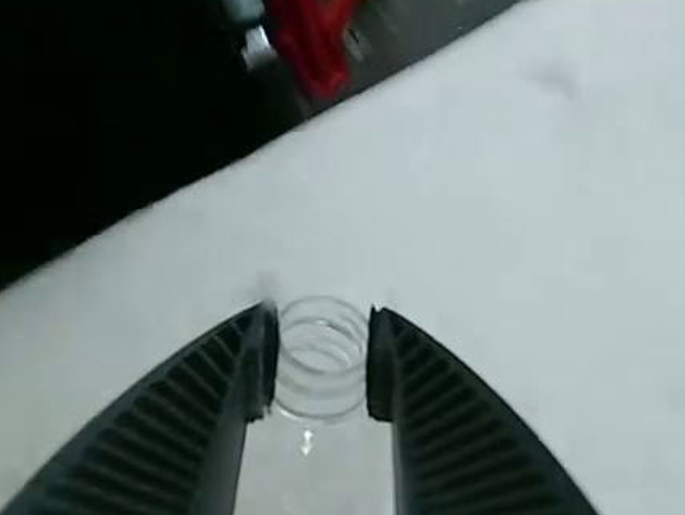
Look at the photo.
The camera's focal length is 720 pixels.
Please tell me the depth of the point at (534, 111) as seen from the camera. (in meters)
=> Close to 0.431 meters.
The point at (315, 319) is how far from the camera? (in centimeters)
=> Its depth is about 39.7 centimeters.
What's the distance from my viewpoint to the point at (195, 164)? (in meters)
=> That's 0.717 meters.
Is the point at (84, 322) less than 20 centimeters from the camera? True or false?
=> false
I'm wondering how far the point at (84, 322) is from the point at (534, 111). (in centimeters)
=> About 29.7 centimeters, straight-line.
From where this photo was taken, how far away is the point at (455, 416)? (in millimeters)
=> I'd say 109 millimeters.
